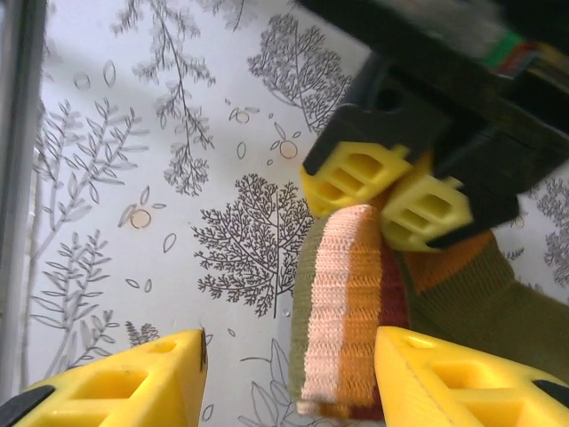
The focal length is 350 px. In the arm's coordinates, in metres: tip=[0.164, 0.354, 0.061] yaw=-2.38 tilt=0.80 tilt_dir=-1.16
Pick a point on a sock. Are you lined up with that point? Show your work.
Sock: pixel (348, 288)
Where the gripper would land if it went straight down: (249, 339)
Error right in the picture ≈ 0.024 m
Error up in the picture ≈ 0.016 m
Picture right, in the arm's axes = (cos(yaw), sin(yaw)) = (cos(-2.38), sin(-2.38)) = (-0.724, -0.690)
Picture up, in the arm's axes = (-sin(yaw), cos(yaw)) = (0.690, -0.724)
Move = error right * picture right + error up * picture up = 0.024 * (-0.724, -0.690) + 0.016 * (0.690, -0.724) = (-0.006, -0.028) m
Target = tip + move = (0.164, 0.354) + (-0.006, -0.028) = (0.158, 0.326) m
Length of the move = sqrt((-0.006)^2 + (-0.028)^2) = 0.029 m
Lined up (within 0.02 m)? 0.029 >= 0.02, so no
